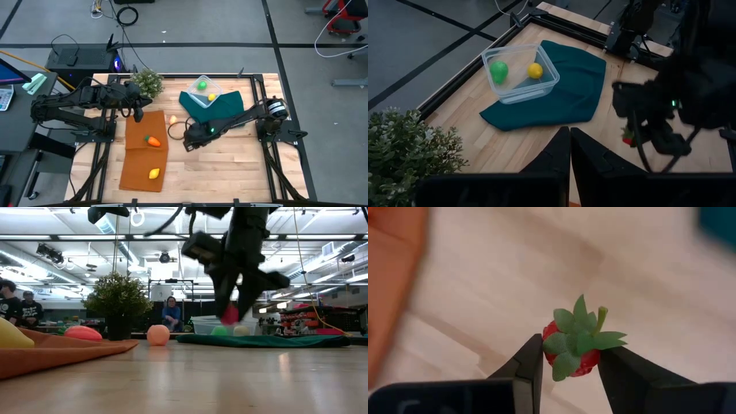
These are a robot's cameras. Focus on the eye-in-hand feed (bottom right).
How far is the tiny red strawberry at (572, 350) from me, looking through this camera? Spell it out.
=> three inches
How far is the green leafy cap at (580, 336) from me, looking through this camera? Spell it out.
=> three inches
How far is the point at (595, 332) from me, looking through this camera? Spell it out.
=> three inches
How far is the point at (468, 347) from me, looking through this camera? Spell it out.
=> eight inches
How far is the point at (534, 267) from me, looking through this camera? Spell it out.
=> six inches
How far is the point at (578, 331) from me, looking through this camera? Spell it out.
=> three inches
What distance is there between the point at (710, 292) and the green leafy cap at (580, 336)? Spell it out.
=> four inches
